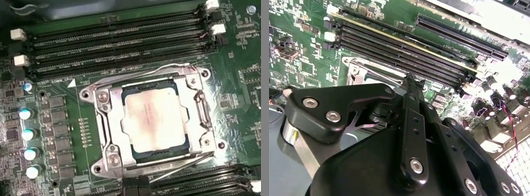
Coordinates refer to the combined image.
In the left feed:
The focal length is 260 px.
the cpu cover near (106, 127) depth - 19.1 centimeters
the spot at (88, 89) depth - 19.6 centimeters
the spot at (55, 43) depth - 19.8 centimeters
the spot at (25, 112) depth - 18.3 centimeters
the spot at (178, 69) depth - 20.2 centimeters
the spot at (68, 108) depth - 19.5 centimeters
